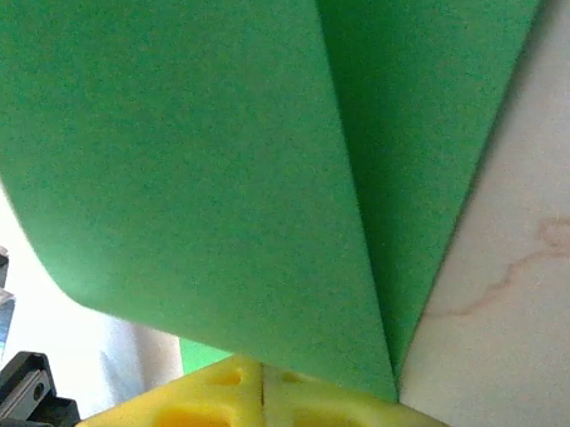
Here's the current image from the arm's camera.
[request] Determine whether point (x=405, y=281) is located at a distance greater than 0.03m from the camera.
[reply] yes
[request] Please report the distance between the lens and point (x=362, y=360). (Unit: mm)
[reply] 69mm
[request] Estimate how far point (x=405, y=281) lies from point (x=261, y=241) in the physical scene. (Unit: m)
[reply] 0.019m
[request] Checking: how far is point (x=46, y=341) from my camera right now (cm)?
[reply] 33.4cm
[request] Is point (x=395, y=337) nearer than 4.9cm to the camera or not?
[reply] no
